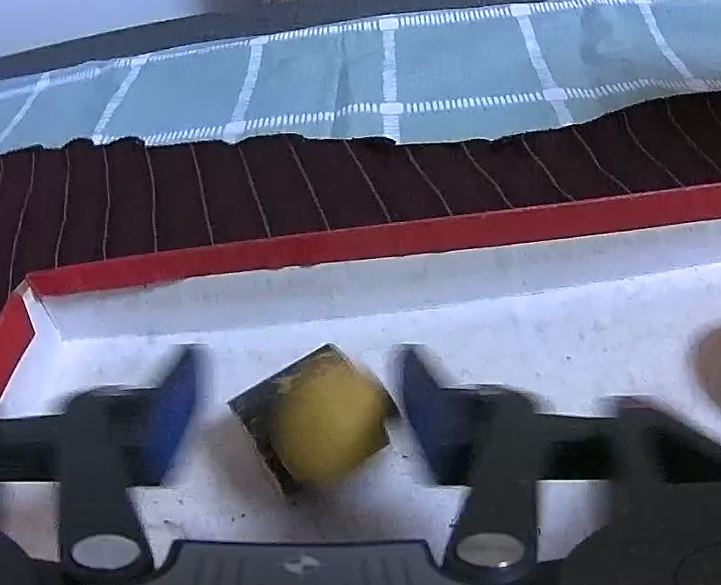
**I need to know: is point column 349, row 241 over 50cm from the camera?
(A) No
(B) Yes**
(A)

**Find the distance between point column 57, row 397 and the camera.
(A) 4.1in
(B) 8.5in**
(B)

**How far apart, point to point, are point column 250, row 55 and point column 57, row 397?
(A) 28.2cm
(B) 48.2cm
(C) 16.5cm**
(A)

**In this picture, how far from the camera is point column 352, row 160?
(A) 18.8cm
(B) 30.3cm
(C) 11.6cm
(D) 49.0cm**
(B)

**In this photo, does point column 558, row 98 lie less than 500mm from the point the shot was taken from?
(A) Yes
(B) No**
(A)

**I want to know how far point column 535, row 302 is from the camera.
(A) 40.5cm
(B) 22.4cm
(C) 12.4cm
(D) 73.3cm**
(B)

